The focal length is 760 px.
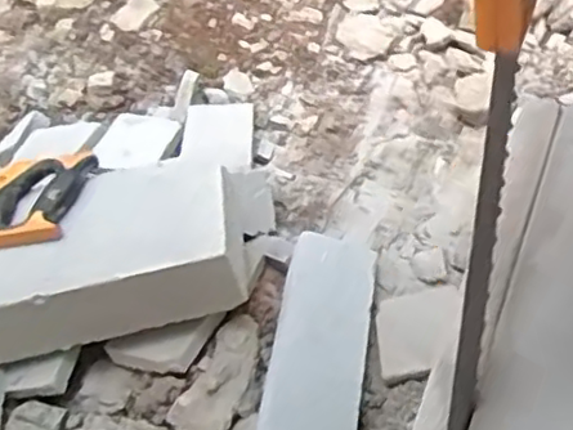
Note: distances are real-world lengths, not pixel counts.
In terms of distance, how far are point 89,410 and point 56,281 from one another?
0.20m

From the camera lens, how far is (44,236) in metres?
0.90

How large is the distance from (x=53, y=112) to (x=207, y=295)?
52.9cm

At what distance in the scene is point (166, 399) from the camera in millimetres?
946

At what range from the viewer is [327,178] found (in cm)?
114.2

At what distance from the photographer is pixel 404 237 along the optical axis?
102.3 centimetres

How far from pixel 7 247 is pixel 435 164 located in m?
0.56

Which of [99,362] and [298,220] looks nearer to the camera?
[99,362]

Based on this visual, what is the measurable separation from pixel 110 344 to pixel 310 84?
52.4 cm

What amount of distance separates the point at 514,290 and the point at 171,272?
0.47m

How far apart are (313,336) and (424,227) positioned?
23.8cm

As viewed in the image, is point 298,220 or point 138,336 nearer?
point 138,336

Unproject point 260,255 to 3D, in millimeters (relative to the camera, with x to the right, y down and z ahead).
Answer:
(-26, 52, 1036)

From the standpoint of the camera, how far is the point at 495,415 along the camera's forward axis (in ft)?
1.38

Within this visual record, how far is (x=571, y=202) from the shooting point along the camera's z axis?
0.49 m

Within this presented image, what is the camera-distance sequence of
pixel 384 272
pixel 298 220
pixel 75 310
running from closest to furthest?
pixel 75 310 < pixel 384 272 < pixel 298 220

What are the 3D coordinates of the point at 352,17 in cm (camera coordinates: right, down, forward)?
(11.9, -34.6, 130.9)

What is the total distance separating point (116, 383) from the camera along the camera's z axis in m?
0.98

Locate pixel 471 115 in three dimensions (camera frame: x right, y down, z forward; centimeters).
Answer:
(28.4, -15.0, 111.2)

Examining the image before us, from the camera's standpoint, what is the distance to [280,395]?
84.6 centimetres

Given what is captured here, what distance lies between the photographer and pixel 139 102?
127.3cm

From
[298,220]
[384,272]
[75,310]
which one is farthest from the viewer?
[298,220]

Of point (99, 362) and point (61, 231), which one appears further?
point (99, 362)
